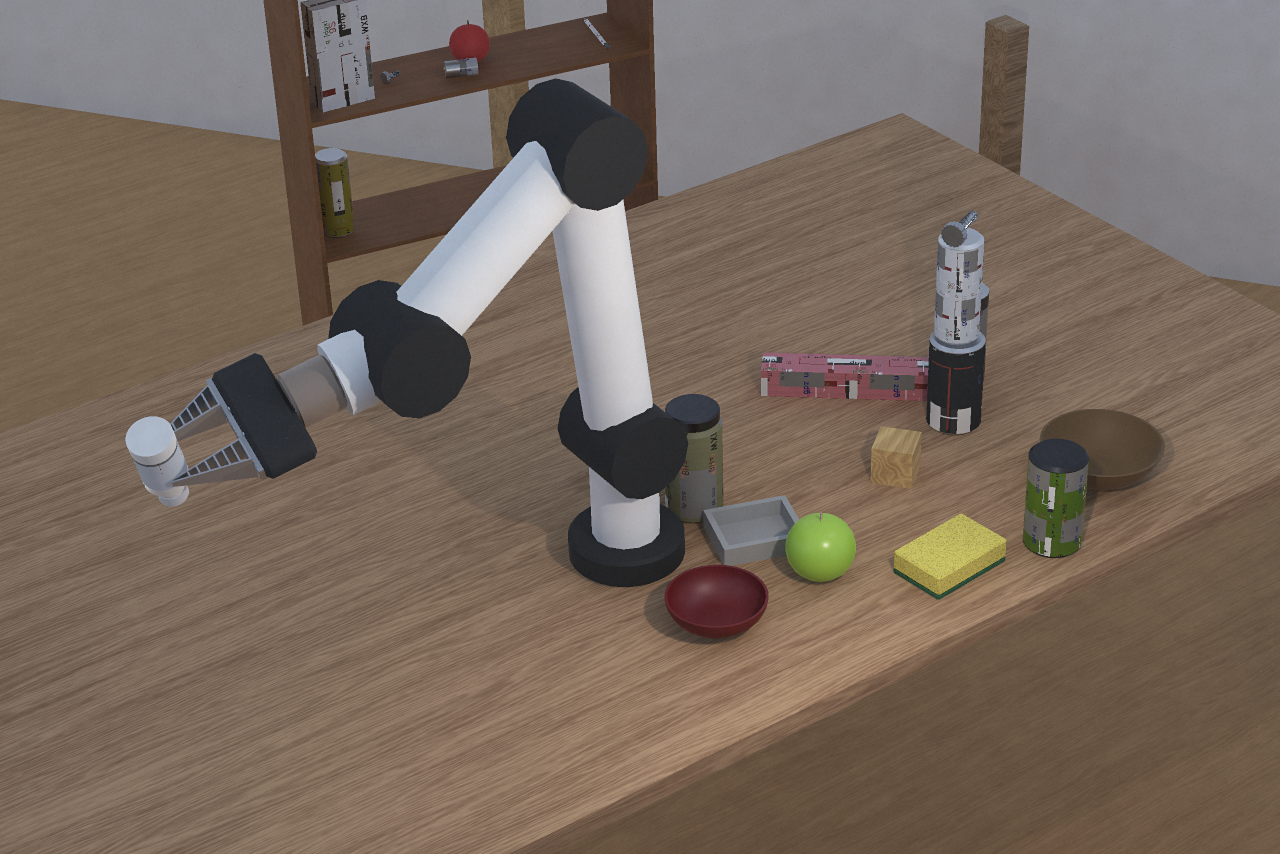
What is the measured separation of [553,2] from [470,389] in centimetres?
233.7

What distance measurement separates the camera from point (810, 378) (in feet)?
9.871

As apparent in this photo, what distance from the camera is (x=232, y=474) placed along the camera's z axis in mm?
2336

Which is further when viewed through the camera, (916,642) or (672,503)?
(672,503)

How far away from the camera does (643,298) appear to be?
3.240 metres

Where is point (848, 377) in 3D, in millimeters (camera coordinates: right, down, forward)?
(256, -61, 3002)

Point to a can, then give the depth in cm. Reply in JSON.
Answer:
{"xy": [955, 385], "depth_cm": 290.1}

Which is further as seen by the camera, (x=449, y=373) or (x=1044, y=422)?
(x=1044, y=422)

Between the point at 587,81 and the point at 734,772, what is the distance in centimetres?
200.4

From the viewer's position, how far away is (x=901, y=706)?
12.849ft

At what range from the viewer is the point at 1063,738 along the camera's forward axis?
3840 mm

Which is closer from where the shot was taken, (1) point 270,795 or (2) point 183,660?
(1) point 270,795

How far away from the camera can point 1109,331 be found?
3.136 meters

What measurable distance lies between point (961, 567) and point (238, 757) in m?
0.804

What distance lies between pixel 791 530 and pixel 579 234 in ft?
1.450

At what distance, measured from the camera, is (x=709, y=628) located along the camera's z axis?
2.590 meters

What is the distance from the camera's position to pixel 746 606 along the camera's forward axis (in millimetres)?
2662

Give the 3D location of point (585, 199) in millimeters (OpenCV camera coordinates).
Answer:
(-54, -225, 2422)

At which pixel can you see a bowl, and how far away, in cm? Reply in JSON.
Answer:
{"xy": [1110, 445], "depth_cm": 289.7}
